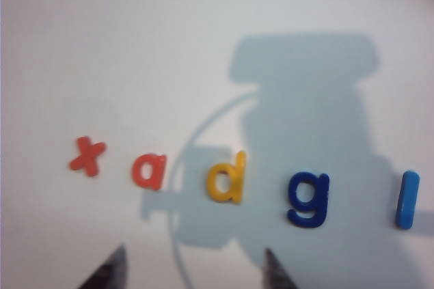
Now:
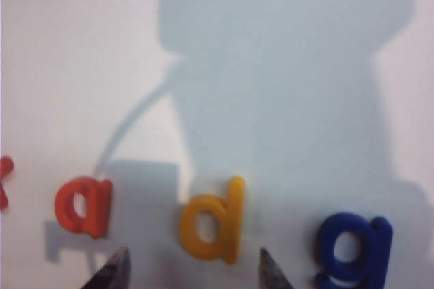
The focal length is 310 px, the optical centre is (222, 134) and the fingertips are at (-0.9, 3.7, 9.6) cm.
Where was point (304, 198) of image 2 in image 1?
[280, 164]
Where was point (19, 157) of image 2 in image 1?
[110, 142]
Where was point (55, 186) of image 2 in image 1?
[131, 160]
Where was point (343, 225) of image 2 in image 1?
[302, 177]
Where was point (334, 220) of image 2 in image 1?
[297, 175]
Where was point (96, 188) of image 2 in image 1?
[157, 159]
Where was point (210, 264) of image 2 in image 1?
[224, 206]
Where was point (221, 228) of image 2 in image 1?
[232, 182]
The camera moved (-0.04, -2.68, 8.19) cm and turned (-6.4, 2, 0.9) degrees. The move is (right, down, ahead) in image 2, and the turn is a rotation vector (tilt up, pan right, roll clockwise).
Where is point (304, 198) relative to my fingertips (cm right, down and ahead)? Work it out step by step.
Match in image 1: (280, 164)
Lens distortion: small
Without the rotation = (280, 164) rotated by (6.4, -2, -0.9) degrees = (269, 128)
Disparity in y = 128 - 198 = -70 px
Pixels from centre = 128 - 134 = -6 px
Depth = (focal length * move down - pixels from centre * move ahead) / disparity = (310 * (-2.68) - (-6) * 8.19) / (-70) = (-830.8 - (-49.14)) / (-70) = -781.66 / (-70) = 11.2 cm
Right of the camera = (x - centre x) * depth / focal length = (304 - 222) * 11.2 / 310 = 3.0 cm
Down from the camera = (y - centre y) * depth / focal length = (198 - 134) * 11.2 / 310 = 2.3 cm
Offset = (right, down, depth) - fingertips = (3.0, 2.3, 11.2) - (-0.9, 3.7, 9.6) = (3.9, -1.4, 1.6) cm
Would closing now pinch that exact spot? no
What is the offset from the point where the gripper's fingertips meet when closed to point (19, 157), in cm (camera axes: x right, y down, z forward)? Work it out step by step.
Match in image 1: (110, 142)
Lens distortion: small
Without the rotation = (110, 142) rotated by (6.4, -2, -0.9) degrees = (97, 109)
Disparity in x = 97 - 19 = 78 px
Pixels from centre = 97 - 222 = -125 px
Depth = (focal length * move right - pixels from centre * move ahead) / disparity = (310 * (-0.04) - (-125) * 8.19) / 78 = (-12.4 - (-1023.75)) / 78 = 1011.35 / 78 = 13.0 cm
Right of the camera = (x - centre x) * depth / focal length = (19 - 222) * 13.0 / 310 = -8.5 cm
Down from the camera = (y - centre y) * depth / focal length = (157 - 134) * 13.0 / 310 = 1.0 cm
Offset = (right, down, depth) - fingertips = (-8.5, 1.0, 13.0) - (-0.9, 3.7, 9.6) = (-7.6, -2.7, 3.4) cm
Would closing now pinch that exact spot? no
